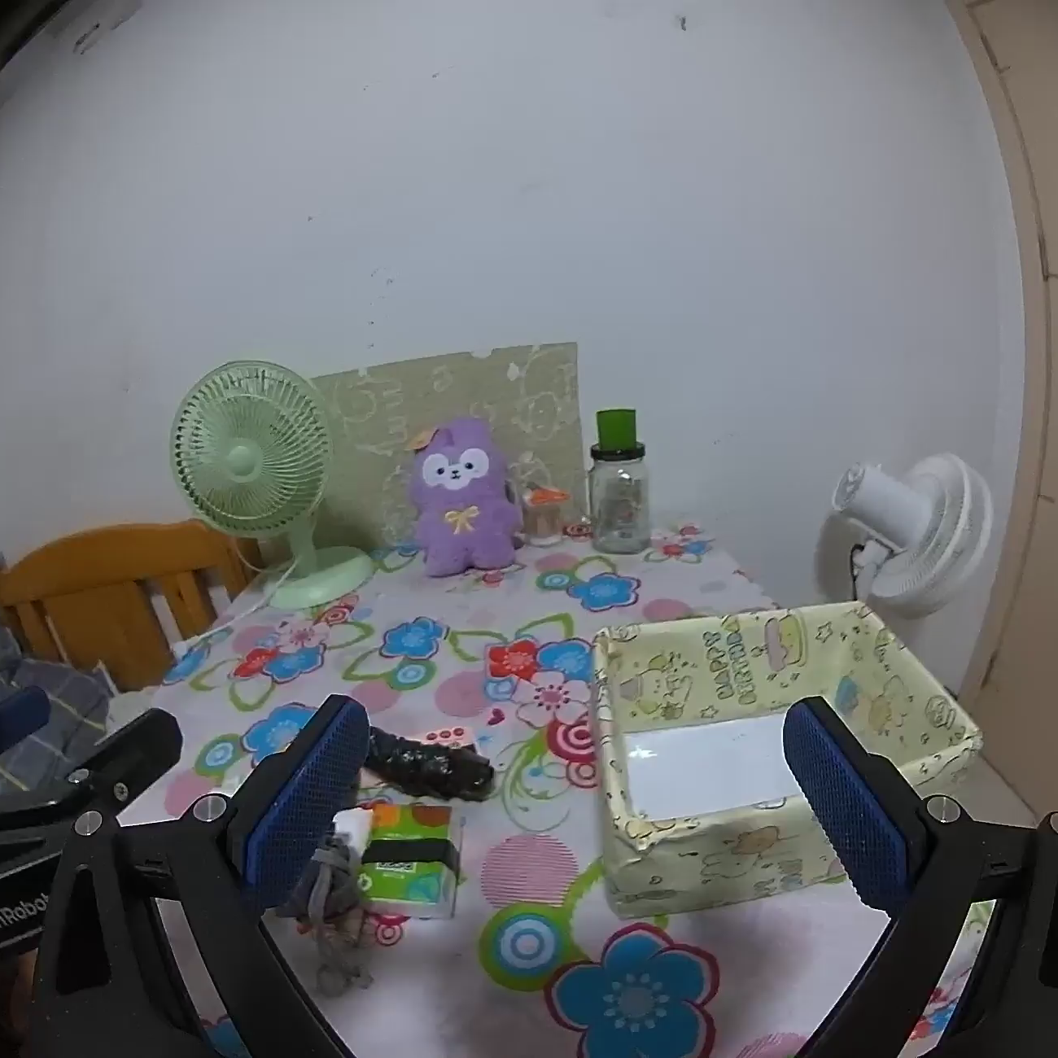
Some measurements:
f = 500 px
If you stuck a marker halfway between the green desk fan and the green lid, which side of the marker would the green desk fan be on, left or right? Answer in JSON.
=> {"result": "left"}
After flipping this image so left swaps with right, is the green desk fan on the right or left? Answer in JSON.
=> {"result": "right"}
